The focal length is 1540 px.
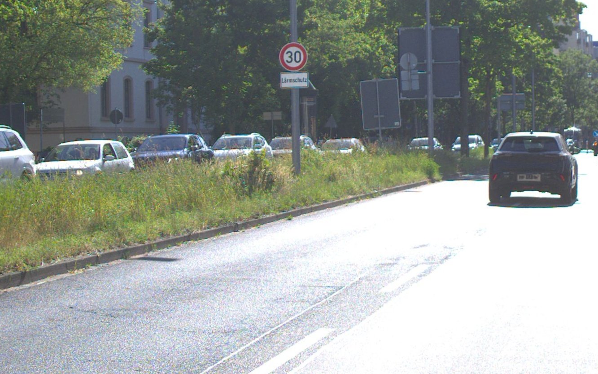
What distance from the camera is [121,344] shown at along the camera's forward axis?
11.2 m

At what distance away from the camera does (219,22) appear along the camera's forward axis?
248 feet

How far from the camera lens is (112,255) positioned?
17.6 metres

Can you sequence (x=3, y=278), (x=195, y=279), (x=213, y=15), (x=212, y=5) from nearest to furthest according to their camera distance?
(x=3, y=278) → (x=195, y=279) → (x=213, y=15) → (x=212, y=5)

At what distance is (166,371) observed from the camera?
998 cm

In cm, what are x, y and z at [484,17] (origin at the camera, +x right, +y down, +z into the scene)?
(810, -731, 6676)

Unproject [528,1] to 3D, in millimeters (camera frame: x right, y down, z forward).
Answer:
(9555, -7643, 63696)

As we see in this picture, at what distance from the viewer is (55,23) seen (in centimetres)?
6147

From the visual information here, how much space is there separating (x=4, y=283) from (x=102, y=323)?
2.54 metres

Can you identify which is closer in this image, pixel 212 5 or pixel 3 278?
pixel 3 278

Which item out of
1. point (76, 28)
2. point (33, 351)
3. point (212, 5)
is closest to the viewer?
point (33, 351)

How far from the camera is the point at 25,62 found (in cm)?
6075

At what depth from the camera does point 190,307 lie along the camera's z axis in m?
13.6

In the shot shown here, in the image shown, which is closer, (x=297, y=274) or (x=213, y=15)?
(x=297, y=274)

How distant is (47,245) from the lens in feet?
54.5

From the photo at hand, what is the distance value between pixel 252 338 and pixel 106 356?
138cm

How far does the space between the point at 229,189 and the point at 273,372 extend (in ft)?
50.6

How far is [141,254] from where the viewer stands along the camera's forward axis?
60.3 ft

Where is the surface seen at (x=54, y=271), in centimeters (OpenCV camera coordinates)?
(-250, 86, 1577)

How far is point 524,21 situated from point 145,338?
56.8m

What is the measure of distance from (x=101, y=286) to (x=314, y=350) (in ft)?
15.3

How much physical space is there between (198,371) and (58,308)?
3.81 m

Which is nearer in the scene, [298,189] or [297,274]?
[297,274]
